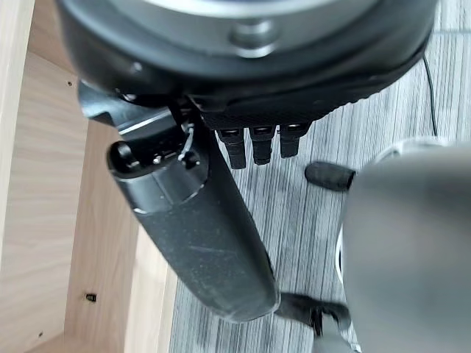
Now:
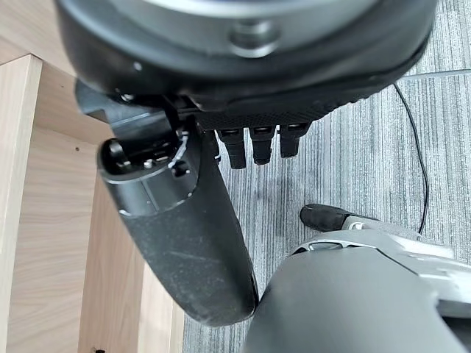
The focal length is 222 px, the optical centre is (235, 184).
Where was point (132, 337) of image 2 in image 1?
[125, 281]
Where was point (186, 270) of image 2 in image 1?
moved
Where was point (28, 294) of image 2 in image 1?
[16, 232]
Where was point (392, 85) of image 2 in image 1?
hidden
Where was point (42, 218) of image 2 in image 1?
[30, 154]
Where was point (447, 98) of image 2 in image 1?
[466, 60]
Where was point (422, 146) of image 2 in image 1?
[436, 106]
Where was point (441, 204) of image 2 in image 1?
hidden
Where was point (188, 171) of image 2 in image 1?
moved
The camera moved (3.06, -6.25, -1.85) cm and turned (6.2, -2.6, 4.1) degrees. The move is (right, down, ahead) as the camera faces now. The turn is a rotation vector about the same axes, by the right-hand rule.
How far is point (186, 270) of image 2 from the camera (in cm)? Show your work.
Same point in image 1: it moved, so can't triangulate
Estimated depth ≈ 7.8 cm
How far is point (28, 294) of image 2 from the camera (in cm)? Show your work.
Same point in image 1: (16, 232)
Lens distortion: small
With the camera's turn undone = (16, 232) rotated by (-6.2, 2.6, -4.1) degrees = (33, 270)
Parallax in y = 270 − 294 = -24 px
Pixels from centre = 270 − 184 = 86 px
Depth = (focal length × move down − pixels from centre × move ahead) / parallax = (222 × (-6.25) − 86 × (-1.85)) / (-24) = (-1387.5 − (-159.1)) / (-24) = -1228.4 / (-24) = 51.2 cm
